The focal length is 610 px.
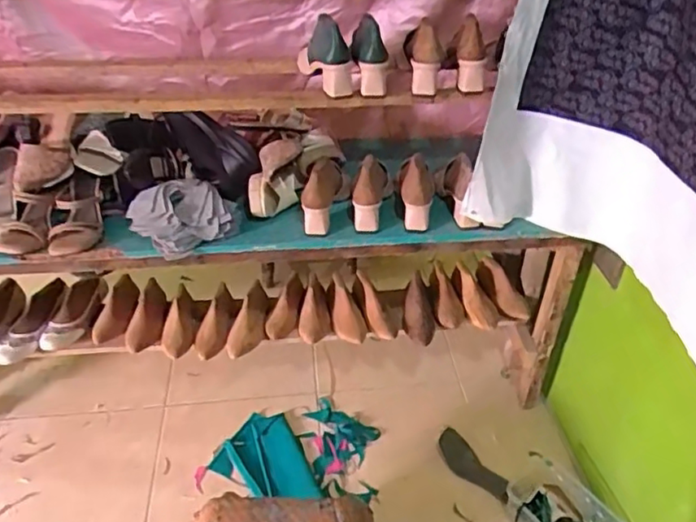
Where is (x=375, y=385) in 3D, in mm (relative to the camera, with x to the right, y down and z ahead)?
(79, 355, 1743)

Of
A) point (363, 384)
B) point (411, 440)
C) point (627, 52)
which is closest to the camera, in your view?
point (627, 52)

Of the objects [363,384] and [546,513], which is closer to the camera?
[546,513]

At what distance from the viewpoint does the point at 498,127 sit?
120.5 cm

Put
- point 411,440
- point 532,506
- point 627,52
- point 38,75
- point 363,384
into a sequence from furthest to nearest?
point 363,384
point 411,440
point 532,506
point 38,75
point 627,52

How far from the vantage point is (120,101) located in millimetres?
1166

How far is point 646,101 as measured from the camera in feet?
3.623

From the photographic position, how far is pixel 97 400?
66.84 inches

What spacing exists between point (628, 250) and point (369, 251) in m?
0.538

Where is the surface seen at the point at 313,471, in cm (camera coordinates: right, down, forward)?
(-8.4, 51.9, 151.8)

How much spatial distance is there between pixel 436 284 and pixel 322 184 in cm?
55.0

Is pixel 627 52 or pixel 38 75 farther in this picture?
pixel 38 75

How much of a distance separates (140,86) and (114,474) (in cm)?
92.4

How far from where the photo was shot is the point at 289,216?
1.281 m

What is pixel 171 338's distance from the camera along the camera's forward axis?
1.577 m

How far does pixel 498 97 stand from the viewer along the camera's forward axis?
1157 millimetres

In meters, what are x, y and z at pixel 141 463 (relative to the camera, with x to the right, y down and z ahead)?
(-0.506, 0.500, 1.543)

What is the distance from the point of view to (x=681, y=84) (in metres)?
1.032

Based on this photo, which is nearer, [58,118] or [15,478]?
[58,118]

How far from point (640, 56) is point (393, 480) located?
3.544ft

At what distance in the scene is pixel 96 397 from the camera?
5.585ft

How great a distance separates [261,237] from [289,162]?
6.29 inches

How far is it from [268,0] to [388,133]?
436mm
